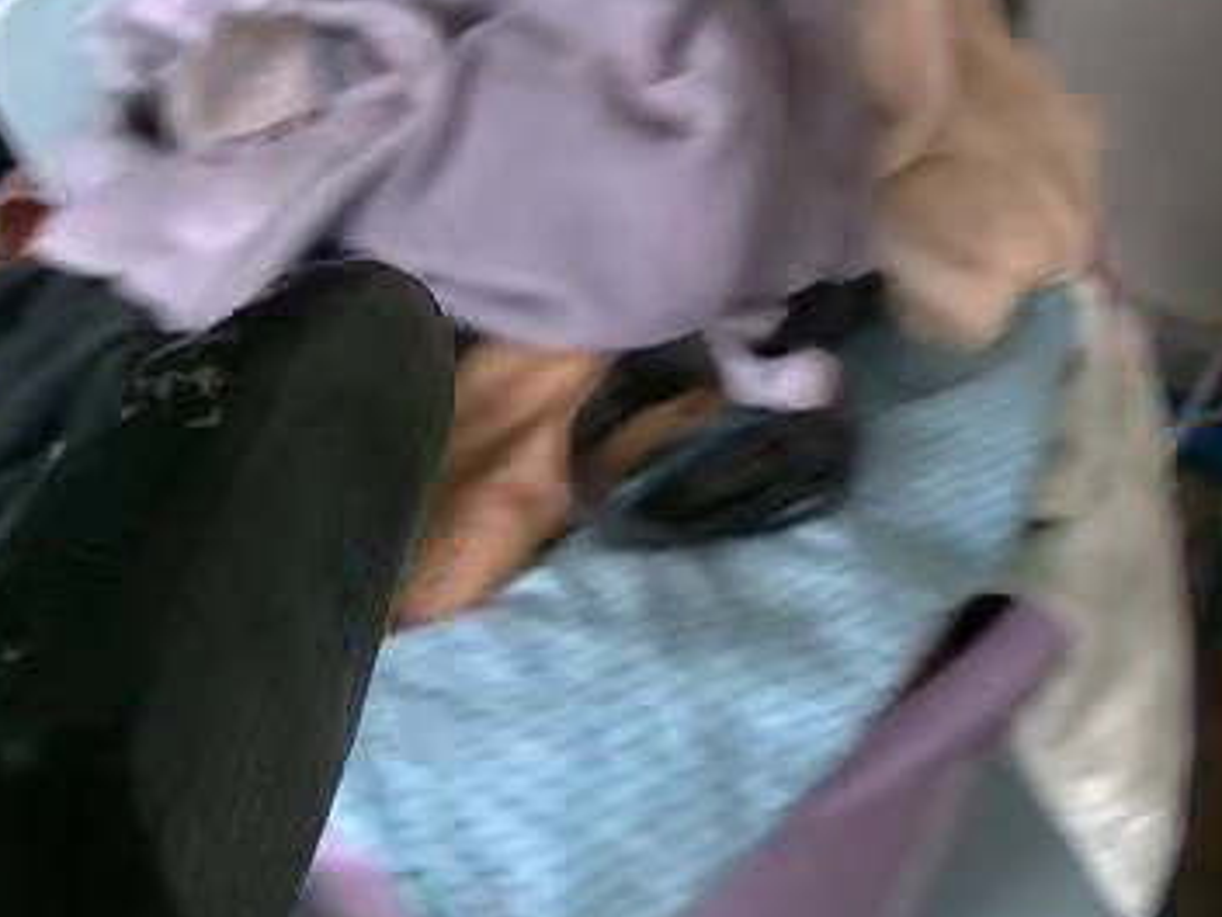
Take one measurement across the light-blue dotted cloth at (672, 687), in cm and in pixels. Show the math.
Physical size ≈ 20.2 cm
Opposite edges: (405, 889), (1057, 399)
Size in the image = √((1057 - 405)² + (889 - 399)²) = 816 px
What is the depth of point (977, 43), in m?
0.471
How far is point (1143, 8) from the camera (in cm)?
98.2
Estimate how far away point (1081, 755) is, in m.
0.431
